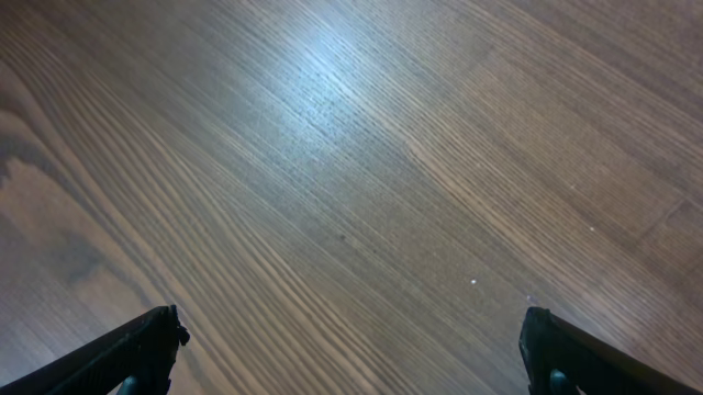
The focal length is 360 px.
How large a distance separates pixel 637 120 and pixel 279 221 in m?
0.266

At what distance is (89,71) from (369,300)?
31.1cm

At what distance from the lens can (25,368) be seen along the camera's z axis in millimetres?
313

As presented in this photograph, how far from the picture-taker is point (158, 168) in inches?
11.67

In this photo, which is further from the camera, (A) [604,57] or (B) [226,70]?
(B) [226,70]

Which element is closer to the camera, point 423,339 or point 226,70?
point 423,339

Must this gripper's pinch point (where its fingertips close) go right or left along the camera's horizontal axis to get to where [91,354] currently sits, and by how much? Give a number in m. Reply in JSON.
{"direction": "left", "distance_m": 0.048}

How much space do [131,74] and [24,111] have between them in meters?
0.111

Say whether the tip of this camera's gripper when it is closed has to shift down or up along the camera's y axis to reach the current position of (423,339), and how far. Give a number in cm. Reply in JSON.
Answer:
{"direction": "down", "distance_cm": 6.9}

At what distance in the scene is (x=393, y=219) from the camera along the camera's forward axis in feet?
0.872

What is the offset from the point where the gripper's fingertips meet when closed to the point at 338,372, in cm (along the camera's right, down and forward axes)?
(-0.9, 9.8, 17.3)

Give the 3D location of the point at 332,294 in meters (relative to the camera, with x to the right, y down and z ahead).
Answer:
(-0.015, 0.073, 0.271)

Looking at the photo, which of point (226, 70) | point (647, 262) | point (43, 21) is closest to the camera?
point (647, 262)

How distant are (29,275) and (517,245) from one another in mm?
412

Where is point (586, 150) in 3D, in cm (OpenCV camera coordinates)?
(16.3, -3.3, 24.8)

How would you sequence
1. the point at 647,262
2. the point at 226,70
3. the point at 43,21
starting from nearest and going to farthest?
the point at 647,262 → the point at 226,70 → the point at 43,21

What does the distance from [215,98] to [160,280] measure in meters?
0.157

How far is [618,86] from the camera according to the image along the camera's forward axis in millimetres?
246

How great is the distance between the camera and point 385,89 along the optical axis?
0.270 meters

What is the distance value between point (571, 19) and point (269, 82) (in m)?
0.228

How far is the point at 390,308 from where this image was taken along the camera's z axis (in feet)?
0.866

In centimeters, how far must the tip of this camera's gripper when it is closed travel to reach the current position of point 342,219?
17.7

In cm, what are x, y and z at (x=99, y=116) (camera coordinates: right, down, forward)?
(-22.0, -7.1, 30.7)

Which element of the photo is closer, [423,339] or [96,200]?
[423,339]

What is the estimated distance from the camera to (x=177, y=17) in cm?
29.9

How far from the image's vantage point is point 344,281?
270 mm

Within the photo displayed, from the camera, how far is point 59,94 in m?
0.314
